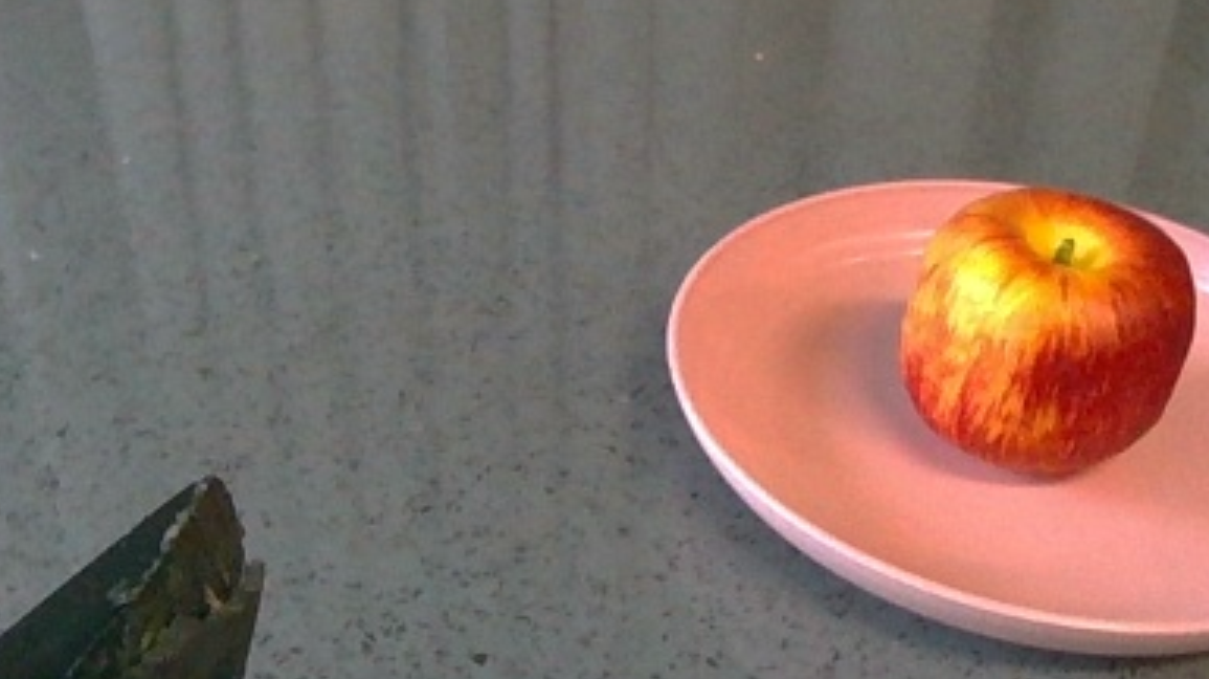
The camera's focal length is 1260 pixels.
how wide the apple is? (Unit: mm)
65 mm
